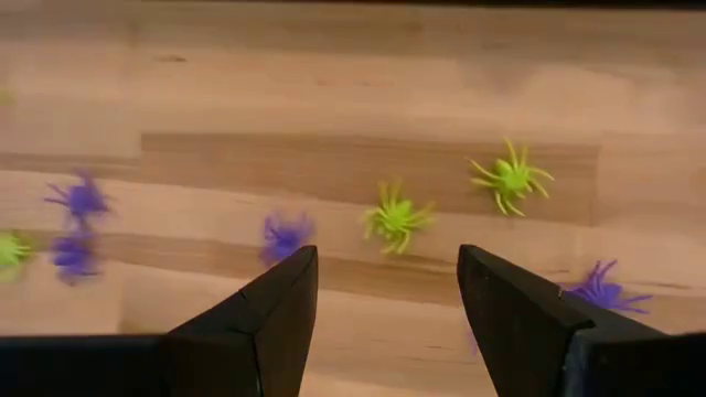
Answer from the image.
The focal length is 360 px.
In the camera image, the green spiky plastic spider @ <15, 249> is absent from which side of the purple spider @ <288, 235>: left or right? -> Right.
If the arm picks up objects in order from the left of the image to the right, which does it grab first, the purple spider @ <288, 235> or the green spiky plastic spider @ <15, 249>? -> The green spiky plastic spider.
